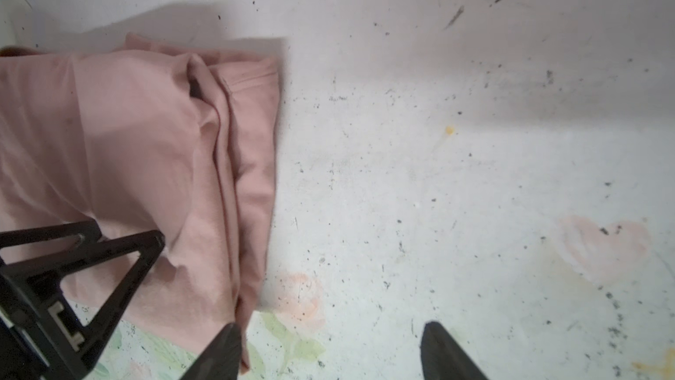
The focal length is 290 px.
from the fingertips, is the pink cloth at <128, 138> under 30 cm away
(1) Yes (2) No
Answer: 1
